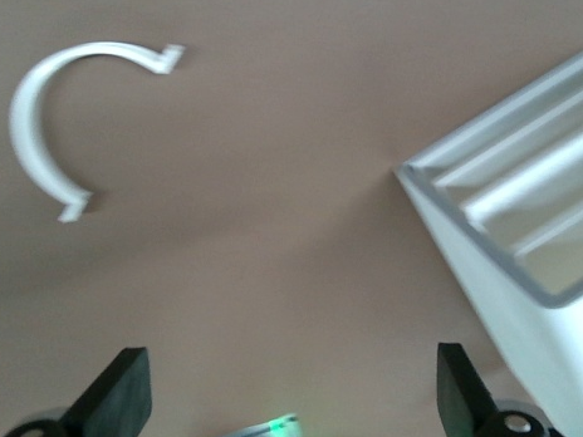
- For a student exercise: find the displacement, in the gripper frame, from the fingertips to the curved white strip located at (27, 122). I need it in millimetres. No need to be exact. Count right and up and forward as positive.
= (-262, 82, 281)
